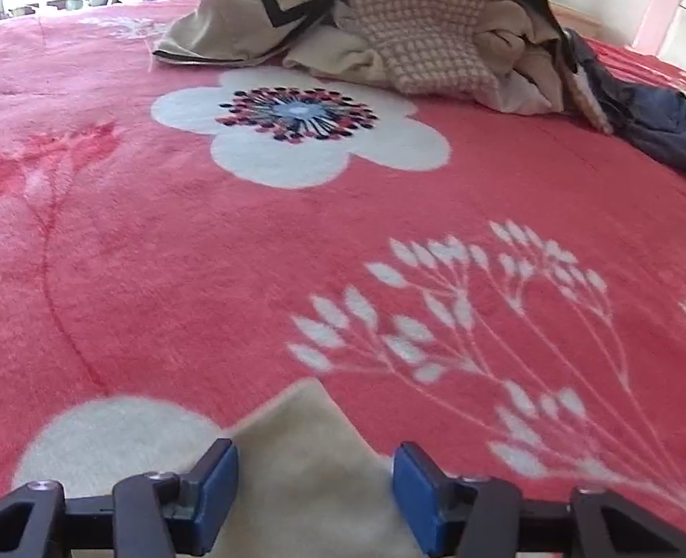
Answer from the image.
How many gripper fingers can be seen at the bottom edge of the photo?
Two
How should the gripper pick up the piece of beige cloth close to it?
Pinch it gently by the raised corner
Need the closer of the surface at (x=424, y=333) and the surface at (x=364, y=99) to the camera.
The surface at (x=424, y=333).
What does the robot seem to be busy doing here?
Handling or folding laundry
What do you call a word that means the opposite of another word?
An antonym
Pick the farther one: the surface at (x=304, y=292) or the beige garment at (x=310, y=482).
The surface at (x=304, y=292).
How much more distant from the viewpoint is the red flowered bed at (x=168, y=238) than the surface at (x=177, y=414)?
0.081 metres.
